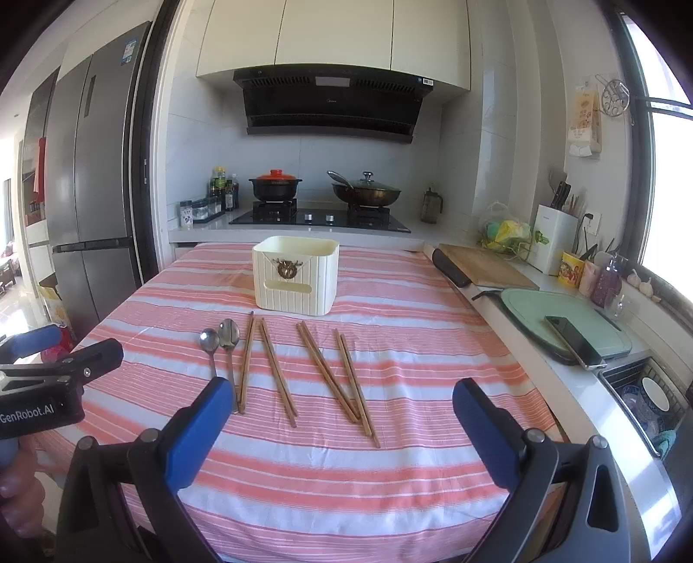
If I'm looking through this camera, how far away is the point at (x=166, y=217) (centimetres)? 86.9 cm
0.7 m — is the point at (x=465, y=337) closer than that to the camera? Yep
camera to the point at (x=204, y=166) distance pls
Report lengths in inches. 44.0 in
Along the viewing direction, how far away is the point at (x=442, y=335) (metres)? 0.496 m
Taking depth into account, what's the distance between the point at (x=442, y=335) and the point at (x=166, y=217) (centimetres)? 106.1 cm
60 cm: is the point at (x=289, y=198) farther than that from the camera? Yep
